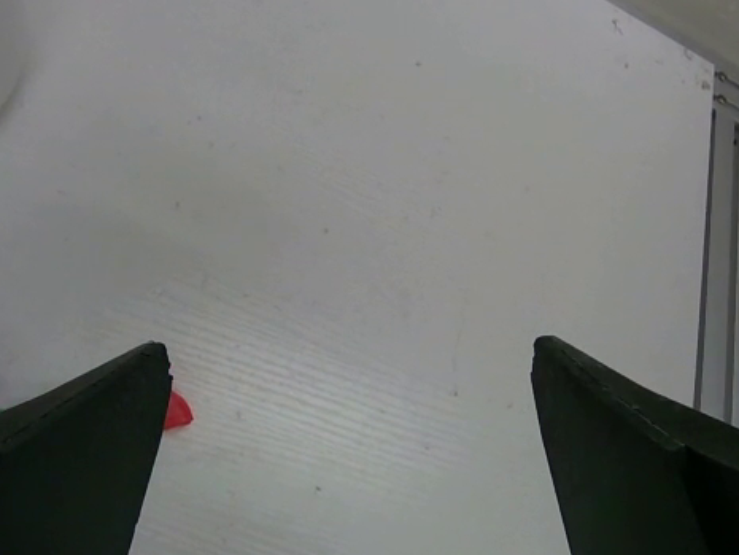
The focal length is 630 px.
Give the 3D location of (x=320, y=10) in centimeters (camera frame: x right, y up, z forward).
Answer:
(-3.4, 18.5, 43.3)

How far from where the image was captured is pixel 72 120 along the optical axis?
34.8cm

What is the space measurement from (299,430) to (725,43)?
21.42 inches

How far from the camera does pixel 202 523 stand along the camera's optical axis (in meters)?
0.306

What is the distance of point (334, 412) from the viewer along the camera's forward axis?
0.346 m

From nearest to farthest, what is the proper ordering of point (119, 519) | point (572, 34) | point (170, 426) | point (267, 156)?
point (119, 519) < point (170, 426) < point (267, 156) < point (572, 34)

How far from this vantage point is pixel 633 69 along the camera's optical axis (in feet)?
1.742

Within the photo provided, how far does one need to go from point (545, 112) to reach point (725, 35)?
0.809 feet

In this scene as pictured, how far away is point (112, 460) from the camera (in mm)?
117

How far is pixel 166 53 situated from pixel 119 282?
0.149 metres

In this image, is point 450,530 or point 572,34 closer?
point 450,530

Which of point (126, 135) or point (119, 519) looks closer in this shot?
point (119, 519)

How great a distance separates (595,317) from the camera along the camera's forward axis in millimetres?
430

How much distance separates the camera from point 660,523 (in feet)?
0.272

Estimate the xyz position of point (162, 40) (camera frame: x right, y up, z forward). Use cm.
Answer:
(-12.7, 14.6, 38.4)

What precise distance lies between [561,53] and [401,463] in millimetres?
353

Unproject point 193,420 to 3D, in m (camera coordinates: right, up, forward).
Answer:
(-0.086, -0.070, 0.307)

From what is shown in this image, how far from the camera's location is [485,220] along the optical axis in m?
0.424

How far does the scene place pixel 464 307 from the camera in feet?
1.300

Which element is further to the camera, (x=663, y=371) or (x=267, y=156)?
(x=663, y=371)

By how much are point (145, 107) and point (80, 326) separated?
0.135m

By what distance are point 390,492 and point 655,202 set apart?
12.23 inches

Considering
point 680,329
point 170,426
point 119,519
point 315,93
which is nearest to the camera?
point 119,519
